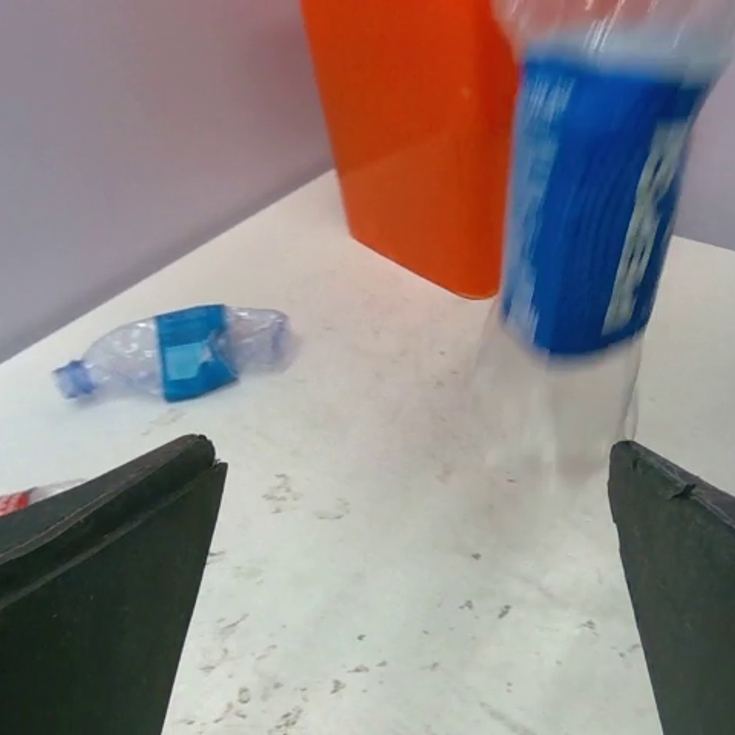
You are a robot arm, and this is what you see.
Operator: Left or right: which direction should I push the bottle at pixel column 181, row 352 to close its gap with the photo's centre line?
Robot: right
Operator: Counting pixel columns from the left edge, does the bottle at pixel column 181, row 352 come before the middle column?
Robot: yes
